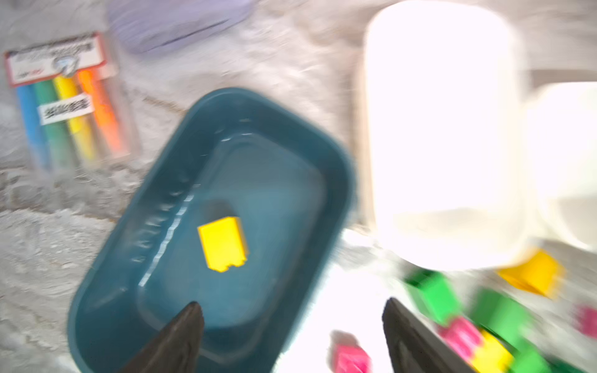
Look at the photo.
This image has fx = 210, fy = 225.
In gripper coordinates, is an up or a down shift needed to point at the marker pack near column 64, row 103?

You'd move up.

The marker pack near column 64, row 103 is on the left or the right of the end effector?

The marker pack near column 64, row 103? left.

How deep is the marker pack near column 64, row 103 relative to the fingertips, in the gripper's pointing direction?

About 172 millimetres along the axis.

